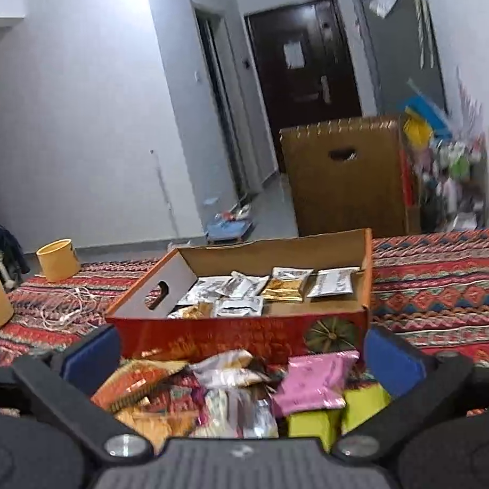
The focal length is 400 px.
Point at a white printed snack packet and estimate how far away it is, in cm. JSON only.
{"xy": [250, 302], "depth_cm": 56.3}
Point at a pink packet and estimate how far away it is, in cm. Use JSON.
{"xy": [315, 379], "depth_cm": 36.5}
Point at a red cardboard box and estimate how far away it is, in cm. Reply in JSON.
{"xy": [309, 326], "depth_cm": 40.1}
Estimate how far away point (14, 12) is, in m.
2.780
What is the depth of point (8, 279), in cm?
216.2
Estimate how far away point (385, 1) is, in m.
2.449
